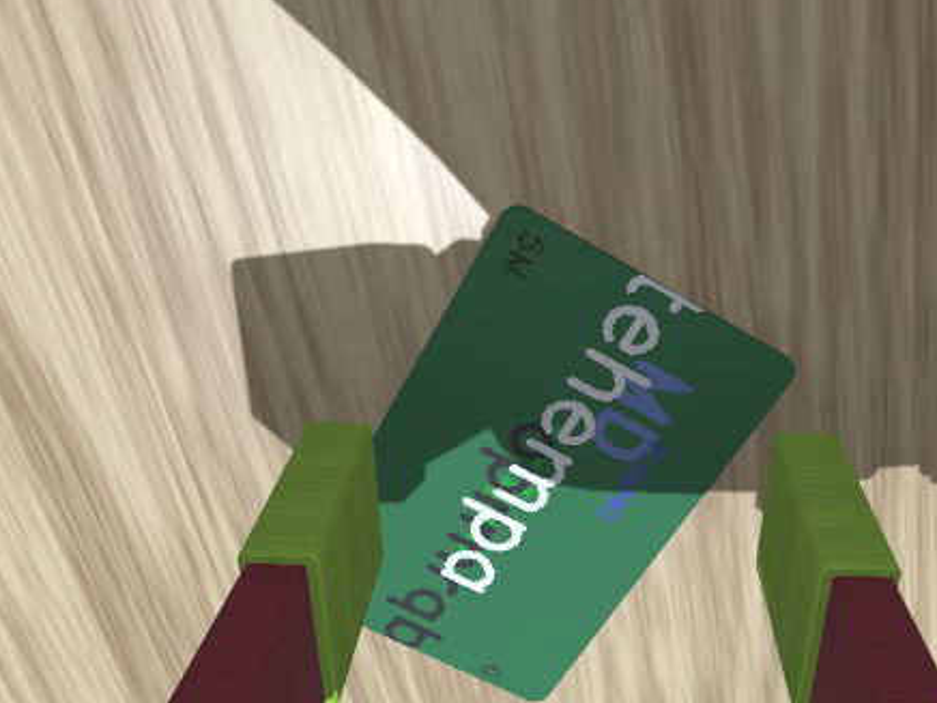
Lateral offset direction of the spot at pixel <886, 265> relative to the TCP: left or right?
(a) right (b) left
a
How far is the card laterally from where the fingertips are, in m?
0.004 meters left
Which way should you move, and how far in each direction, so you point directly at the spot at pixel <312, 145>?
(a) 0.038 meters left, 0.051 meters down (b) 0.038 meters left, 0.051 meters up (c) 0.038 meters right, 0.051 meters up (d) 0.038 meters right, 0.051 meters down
b
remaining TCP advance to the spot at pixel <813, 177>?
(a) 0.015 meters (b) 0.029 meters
a
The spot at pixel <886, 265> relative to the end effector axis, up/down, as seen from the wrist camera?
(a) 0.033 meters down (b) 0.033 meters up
b
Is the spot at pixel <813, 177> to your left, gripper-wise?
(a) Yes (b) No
b
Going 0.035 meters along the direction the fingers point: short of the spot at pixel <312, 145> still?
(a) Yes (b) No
b
